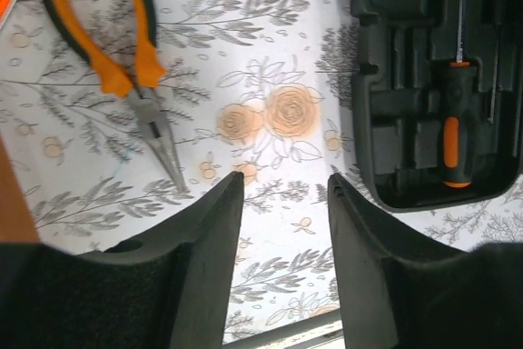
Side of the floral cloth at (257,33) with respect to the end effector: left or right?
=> left
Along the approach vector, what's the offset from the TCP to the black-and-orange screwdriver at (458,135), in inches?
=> 3.6 in
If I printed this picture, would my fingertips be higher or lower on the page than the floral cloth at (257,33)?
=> lower
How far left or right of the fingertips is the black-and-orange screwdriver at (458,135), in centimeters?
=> right: 13.2 cm
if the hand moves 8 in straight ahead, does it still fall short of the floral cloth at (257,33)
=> nope
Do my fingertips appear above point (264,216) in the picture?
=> yep
